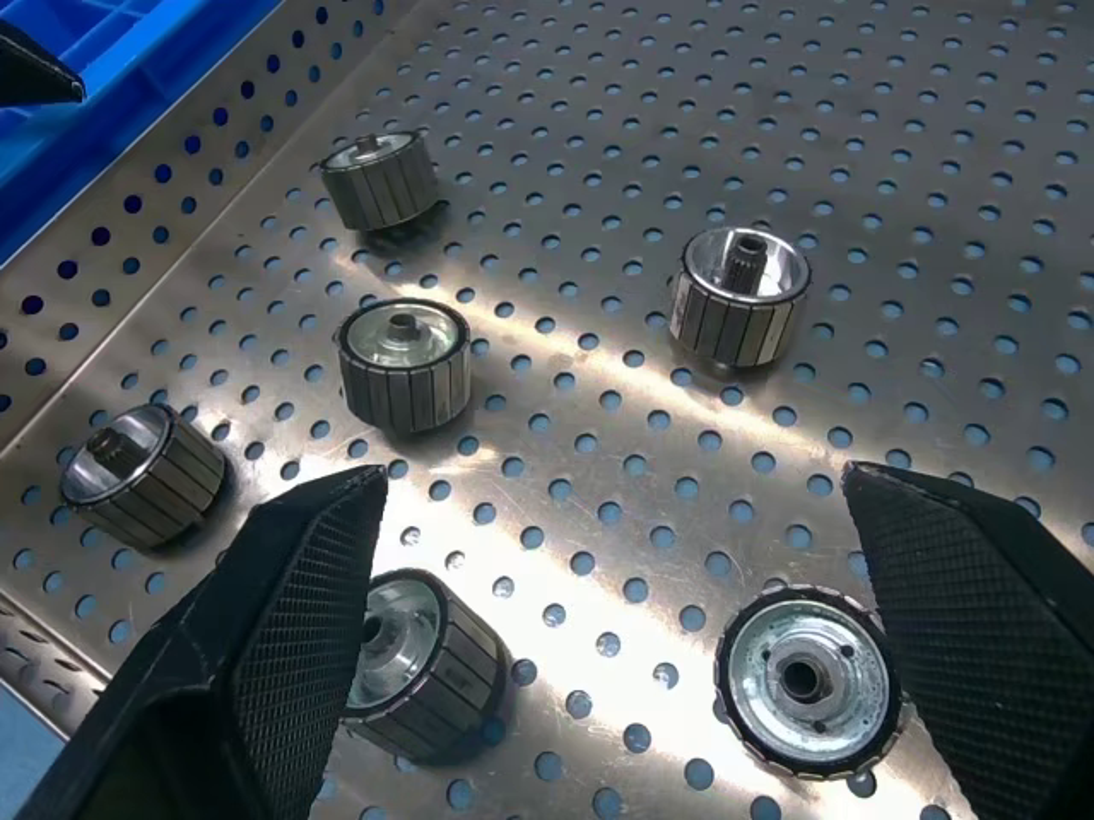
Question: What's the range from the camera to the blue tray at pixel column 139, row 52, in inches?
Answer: 8.9 inches.

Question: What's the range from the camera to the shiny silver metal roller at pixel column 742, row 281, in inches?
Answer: 7.6 inches.

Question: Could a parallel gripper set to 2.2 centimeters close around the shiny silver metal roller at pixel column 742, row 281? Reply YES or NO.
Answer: NO.

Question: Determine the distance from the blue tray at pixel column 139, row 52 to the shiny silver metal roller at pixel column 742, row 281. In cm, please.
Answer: 21.3 centimeters.

